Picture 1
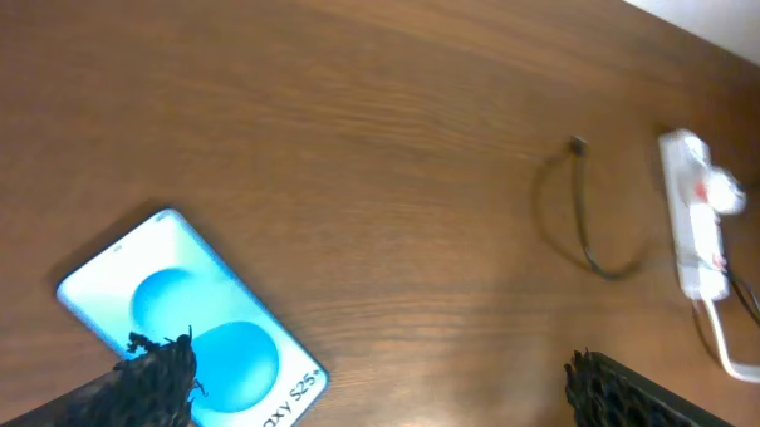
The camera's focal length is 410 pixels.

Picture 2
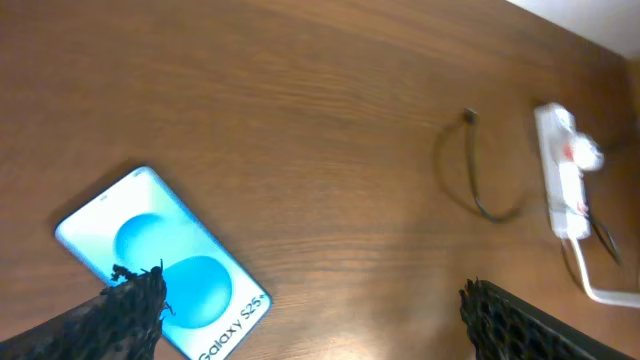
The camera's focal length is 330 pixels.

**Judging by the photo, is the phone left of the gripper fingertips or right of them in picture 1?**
left

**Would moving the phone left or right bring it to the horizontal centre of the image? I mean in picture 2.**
right

